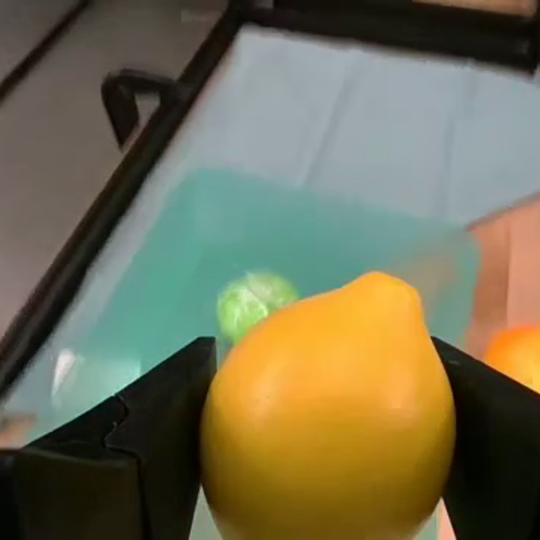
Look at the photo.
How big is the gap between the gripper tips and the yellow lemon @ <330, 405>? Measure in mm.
42 millimetres
